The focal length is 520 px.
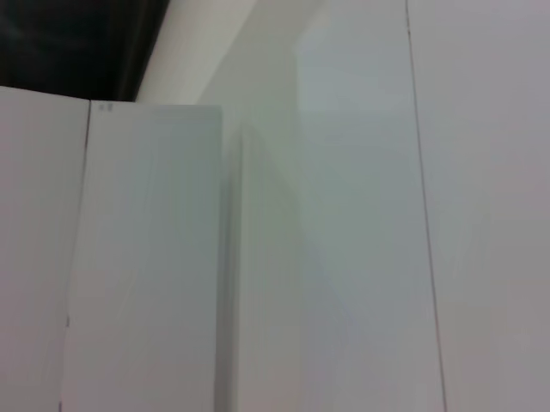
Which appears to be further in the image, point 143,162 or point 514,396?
point 143,162

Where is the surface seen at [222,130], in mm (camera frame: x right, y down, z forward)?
(-151, -196, 1332)

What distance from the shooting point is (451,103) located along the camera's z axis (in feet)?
1.879

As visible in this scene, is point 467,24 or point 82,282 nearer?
point 467,24

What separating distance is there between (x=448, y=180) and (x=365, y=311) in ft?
0.715

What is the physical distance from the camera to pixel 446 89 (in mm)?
581

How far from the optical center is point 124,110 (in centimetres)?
131.4

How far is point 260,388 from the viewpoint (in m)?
0.979

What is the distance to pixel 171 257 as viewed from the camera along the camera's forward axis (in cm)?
123.9

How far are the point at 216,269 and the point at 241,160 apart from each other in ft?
0.886

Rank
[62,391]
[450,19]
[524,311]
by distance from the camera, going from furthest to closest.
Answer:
[62,391] > [450,19] > [524,311]

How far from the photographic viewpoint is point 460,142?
0.556 m

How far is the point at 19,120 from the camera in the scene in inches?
49.62

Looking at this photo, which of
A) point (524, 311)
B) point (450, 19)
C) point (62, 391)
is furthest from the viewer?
point (62, 391)

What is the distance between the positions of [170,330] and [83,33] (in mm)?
2895

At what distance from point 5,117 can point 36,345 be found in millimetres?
543

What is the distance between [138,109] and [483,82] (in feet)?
3.199

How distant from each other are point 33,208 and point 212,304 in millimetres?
473

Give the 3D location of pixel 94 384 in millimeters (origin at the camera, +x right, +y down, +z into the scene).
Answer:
(-420, 400, 1181)

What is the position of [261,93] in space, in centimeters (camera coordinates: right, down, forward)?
(-4.1, -23.8, 109.2)

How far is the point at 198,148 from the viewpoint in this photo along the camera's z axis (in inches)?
51.50

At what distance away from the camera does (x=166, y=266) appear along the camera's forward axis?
1.235m

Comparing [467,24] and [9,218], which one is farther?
[9,218]
